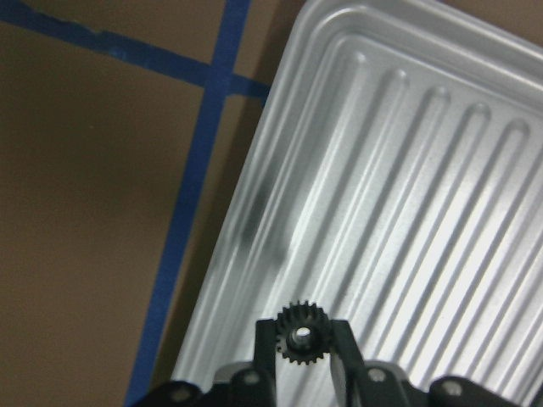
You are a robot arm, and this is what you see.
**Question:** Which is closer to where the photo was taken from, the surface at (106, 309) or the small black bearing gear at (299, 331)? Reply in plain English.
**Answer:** The small black bearing gear at (299, 331) is closer.

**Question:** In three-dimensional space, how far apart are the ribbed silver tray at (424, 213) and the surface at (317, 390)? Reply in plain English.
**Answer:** 10.4cm or so.

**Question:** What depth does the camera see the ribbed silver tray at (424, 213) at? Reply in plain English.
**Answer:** That's 18.3cm.

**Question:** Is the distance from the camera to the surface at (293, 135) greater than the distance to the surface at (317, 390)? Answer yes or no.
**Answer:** No

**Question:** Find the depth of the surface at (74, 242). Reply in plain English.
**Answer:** I'd say 18.5cm.

